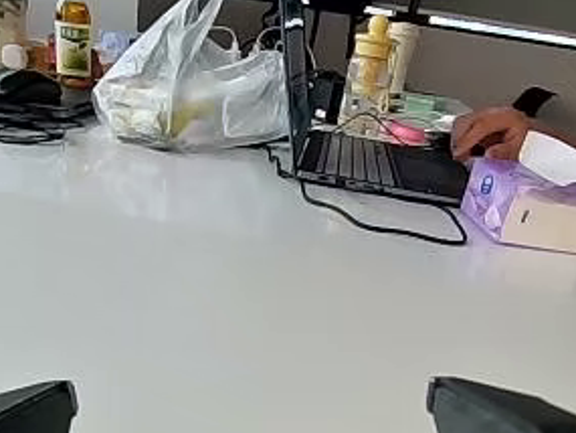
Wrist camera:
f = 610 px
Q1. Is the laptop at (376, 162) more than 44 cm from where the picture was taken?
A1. yes

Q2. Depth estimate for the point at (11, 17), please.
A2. 123.3 cm

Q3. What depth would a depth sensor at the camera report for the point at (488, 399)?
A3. 8.3 cm

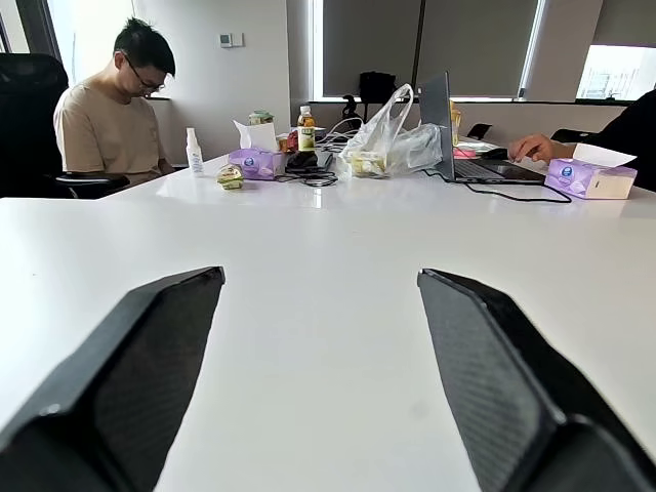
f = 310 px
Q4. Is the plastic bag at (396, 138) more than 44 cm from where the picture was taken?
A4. yes

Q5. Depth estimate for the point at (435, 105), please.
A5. 79.6 cm

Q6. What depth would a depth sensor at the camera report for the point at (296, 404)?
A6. 19.7 cm

